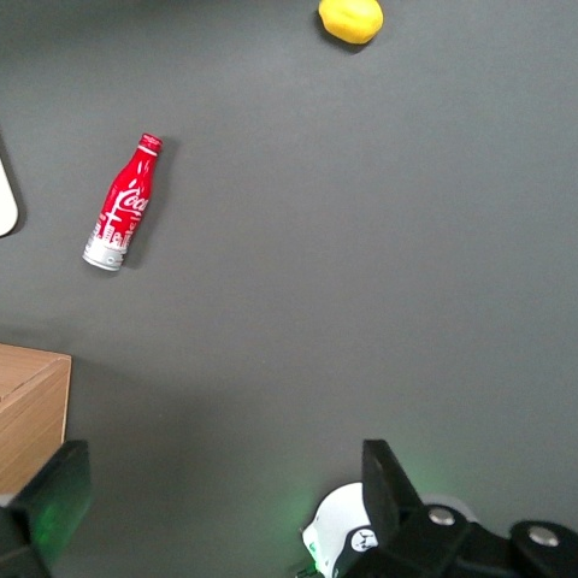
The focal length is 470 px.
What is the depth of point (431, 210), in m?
0.654
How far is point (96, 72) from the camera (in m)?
0.625
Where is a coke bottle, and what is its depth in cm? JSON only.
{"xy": [125, 202], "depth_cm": 62.0}
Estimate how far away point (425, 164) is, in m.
0.643
